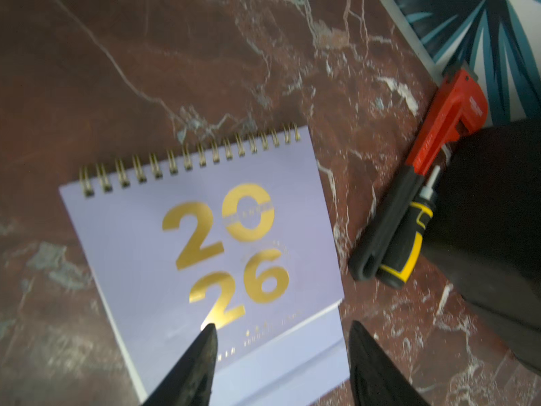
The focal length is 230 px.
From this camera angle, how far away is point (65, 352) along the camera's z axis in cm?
14.0

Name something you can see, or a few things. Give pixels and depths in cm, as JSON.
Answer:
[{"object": "flat lilac spiral-bound calendar", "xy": [201, 253], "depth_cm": 14.6}, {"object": "toolbox", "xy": [527, 246], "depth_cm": 13.9}]

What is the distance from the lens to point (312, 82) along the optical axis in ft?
0.587

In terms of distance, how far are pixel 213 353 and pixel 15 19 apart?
181 millimetres

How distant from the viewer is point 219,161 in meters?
0.147

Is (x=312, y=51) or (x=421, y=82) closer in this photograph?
(x=312, y=51)

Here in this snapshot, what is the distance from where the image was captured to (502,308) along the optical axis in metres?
0.203

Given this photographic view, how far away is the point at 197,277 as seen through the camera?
0.147m

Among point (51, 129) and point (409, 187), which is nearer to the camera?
point (51, 129)

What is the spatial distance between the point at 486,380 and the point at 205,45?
49.2cm

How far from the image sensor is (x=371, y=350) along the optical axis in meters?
0.074

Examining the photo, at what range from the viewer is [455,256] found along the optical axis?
0.596 ft

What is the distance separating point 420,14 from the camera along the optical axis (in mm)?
218

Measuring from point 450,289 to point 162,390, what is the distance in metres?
0.312

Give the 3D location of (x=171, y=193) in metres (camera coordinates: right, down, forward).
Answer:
(-0.058, -0.005, 0.138)

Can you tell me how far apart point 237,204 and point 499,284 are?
0.211 metres

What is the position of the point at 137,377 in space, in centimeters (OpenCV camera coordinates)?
(-8.0, 9.8, 14.1)

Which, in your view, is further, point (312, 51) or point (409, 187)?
point (409, 187)
